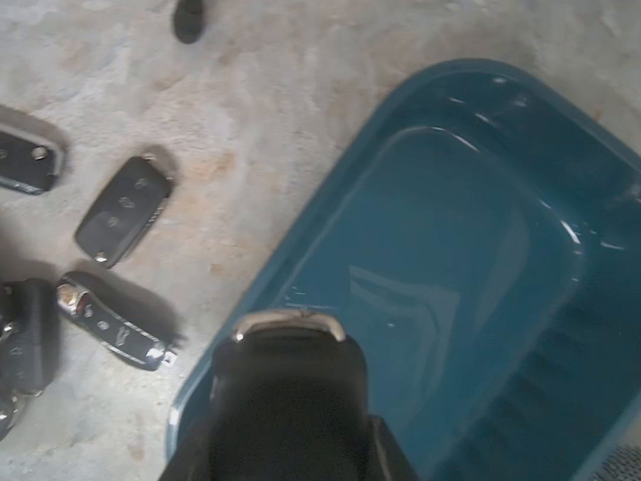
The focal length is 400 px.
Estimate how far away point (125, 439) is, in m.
0.263
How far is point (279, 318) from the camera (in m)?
0.086
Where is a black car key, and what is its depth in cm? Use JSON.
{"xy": [126, 207], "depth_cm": 24.5}
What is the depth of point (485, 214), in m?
0.237
